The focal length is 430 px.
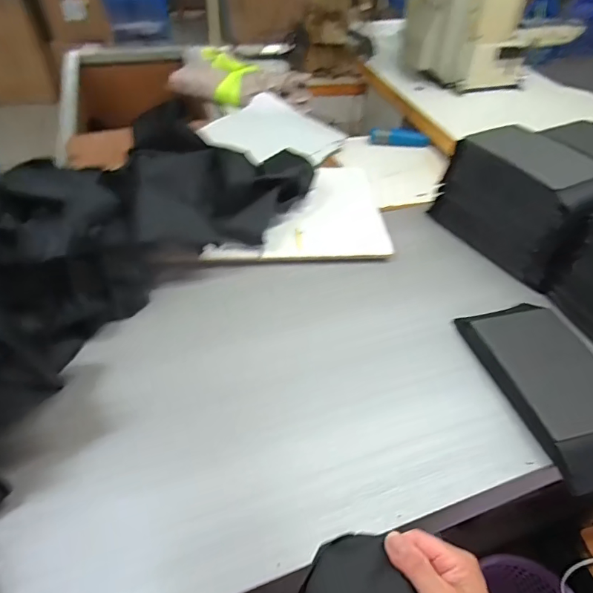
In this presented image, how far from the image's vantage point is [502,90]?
1.283m

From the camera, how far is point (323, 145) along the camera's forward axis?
1.136m

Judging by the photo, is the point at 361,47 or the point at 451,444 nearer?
the point at 451,444

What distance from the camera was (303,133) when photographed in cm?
114.3

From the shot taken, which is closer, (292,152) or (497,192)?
(497,192)

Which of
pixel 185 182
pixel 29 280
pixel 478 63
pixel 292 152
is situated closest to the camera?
pixel 29 280

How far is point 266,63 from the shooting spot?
1.664m

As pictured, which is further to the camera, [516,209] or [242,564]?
[242,564]

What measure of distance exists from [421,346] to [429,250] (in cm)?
20.8

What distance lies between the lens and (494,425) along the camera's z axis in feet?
2.822

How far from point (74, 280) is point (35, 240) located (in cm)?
7.9

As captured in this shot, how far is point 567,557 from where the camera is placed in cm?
77.0

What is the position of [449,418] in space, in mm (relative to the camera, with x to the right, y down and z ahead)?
(331, 264, 911)

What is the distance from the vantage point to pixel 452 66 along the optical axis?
1.275 metres

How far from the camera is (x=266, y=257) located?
80.2cm

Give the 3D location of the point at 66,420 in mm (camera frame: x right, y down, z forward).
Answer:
(-316, 172, 597)

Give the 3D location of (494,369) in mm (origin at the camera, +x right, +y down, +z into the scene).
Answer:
(298, 110, 636)

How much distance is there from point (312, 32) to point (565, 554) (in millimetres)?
1626

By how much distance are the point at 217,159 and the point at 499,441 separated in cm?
77.3

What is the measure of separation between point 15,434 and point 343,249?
1.929ft

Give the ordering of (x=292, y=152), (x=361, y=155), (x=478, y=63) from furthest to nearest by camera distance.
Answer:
(x=478, y=63) > (x=361, y=155) > (x=292, y=152)

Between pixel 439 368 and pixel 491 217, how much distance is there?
1.061 feet

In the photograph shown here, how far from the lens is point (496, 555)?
903mm
